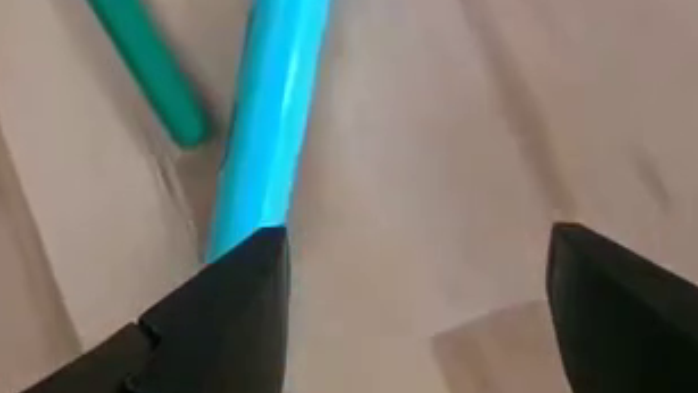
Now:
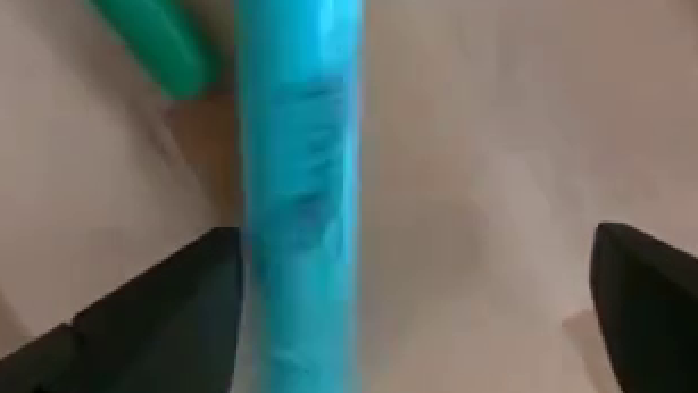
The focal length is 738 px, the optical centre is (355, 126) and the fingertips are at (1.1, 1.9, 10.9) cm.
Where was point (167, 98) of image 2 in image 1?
[178, 152]
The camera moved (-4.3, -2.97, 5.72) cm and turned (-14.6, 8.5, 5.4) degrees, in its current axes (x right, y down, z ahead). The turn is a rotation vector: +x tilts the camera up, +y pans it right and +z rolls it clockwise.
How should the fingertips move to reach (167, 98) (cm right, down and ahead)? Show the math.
Same point in image 1: (178, 152)
Lens distortion: small
Without the rotation = (178, 152) rotated by (14.6, -8.5, -5.4) degrees = (46, -19)
Parallax in x = 46 - 167 = -121 px
Pixels from centre = 46 - 355 = -309 px
Depth = (focal length × move right - pixels from centre × move ahead) / parallax = (738 × (-4.3) - (-309) × 5.72) / (-121) = (-3173.4 - (-1767.48)) / (-121) = -1405.92 / (-121) = 11.6 cm
Right of the camera = (x - centre x) × depth / focal length = (167 - 355) × 11.6 / 738 = -3.0 cm
Down from the camera = (y - centre y) × depth / focal length = (98 - 126) × 11.6 / 738 = -0.4 cm
From the fingertips = (right, down, depth) - fingertips = (-3.0, -0.4, 11.6) - (1.1, 1.9, 10.9) = (-4.1, -2.3, 0.7) cm
If I closed now, would that point be between the fingertips? no
